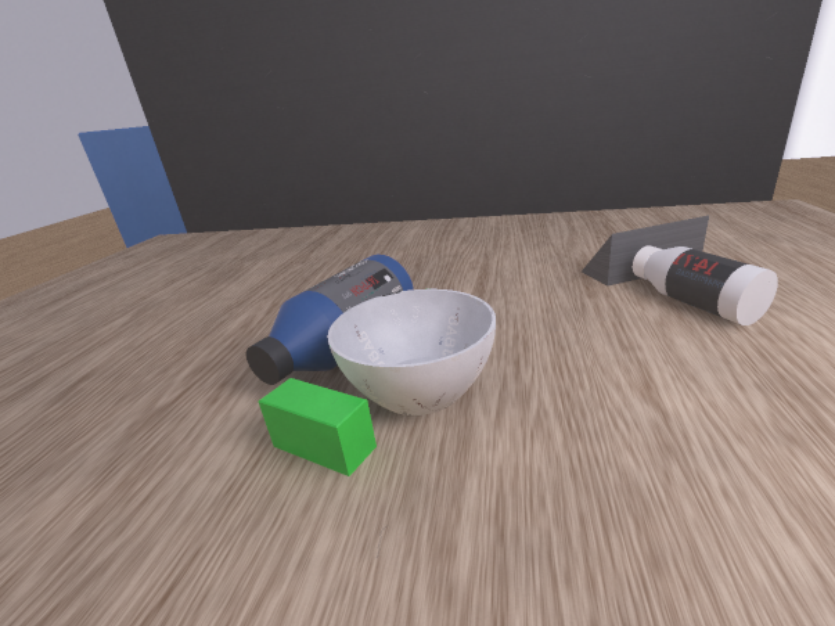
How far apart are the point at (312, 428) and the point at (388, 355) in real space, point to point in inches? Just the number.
4.0
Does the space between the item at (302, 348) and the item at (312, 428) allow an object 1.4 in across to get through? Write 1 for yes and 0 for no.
0
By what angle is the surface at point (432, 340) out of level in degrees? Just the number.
58
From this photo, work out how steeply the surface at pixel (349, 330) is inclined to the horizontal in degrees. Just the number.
78
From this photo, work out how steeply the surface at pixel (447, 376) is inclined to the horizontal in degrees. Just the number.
77
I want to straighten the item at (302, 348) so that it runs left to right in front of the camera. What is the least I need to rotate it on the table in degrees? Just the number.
58
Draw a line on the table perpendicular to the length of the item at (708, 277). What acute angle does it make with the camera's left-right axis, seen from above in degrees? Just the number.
19
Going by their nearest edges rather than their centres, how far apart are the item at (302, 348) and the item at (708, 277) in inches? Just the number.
8.2
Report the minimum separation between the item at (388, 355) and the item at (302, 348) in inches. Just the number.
0.3
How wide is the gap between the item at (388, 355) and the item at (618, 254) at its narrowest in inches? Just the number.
7.0
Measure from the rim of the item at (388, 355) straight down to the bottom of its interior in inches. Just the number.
1.8
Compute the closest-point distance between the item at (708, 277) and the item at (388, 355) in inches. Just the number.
7.1
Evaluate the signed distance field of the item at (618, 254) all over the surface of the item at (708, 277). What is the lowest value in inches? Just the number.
0.3
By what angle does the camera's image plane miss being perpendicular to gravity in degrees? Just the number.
65
